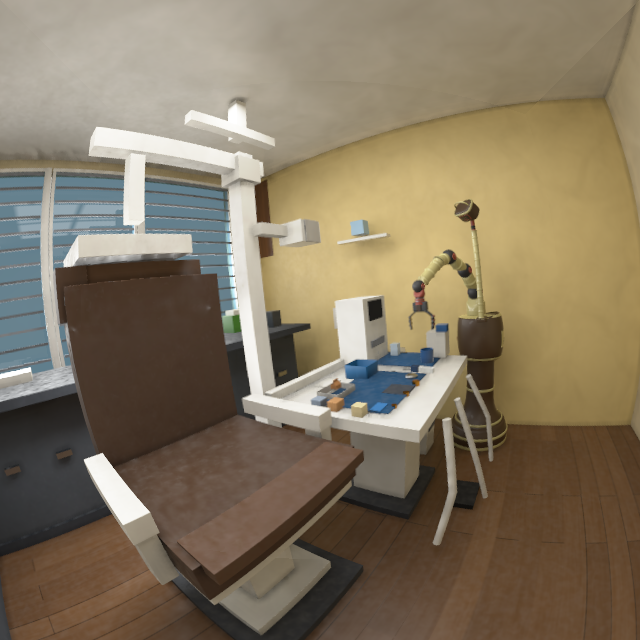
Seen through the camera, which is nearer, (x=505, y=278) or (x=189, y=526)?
(x=189, y=526)

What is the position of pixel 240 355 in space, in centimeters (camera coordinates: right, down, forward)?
(-73.5, 32.8, 274.0)

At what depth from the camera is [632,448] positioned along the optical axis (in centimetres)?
135.4

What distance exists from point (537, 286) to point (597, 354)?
0.847m

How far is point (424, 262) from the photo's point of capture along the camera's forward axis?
2727 mm

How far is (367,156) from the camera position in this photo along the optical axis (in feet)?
9.401

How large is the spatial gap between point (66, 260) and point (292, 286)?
2.752 meters

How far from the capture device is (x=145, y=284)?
117.6 cm

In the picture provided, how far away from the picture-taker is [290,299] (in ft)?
12.342

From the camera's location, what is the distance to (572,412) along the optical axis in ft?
6.629

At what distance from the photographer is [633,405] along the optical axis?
1623mm

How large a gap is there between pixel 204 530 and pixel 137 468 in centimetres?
53.8

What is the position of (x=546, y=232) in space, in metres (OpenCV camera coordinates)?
(1.922, -0.742, 2.012)

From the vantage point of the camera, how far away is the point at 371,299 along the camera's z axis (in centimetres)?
212.4

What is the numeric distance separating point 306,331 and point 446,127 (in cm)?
276.2

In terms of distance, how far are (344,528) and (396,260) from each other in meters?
2.365

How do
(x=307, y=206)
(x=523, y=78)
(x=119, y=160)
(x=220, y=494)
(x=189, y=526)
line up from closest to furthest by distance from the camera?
(x=189, y=526), (x=220, y=494), (x=523, y=78), (x=119, y=160), (x=307, y=206)

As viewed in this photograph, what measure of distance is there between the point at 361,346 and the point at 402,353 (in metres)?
0.430

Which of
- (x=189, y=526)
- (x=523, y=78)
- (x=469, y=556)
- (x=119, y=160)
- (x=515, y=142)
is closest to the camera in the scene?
(x=189, y=526)

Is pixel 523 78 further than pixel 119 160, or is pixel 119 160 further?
pixel 119 160

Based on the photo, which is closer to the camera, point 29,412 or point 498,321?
point 29,412

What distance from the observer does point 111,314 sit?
3.434 feet

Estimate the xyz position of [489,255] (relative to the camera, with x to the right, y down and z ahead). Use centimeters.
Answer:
(149.2, -56.8, 235.6)
